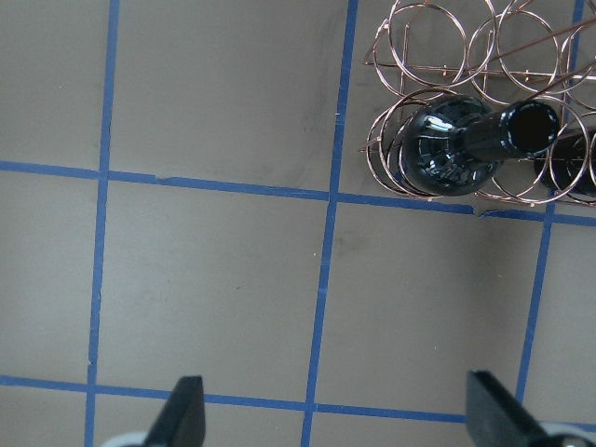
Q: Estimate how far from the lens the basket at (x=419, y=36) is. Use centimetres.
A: 44.7 centimetres.
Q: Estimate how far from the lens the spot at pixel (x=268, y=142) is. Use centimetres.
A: 45.5 centimetres.
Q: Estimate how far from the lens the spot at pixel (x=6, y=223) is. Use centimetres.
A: 45.9 centimetres.
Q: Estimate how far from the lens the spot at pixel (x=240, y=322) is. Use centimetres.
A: 47.5 centimetres.
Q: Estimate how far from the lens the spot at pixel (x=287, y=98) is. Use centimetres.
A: 45.1 centimetres.
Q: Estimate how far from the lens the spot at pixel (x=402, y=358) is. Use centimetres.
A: 48.3 centimetres.
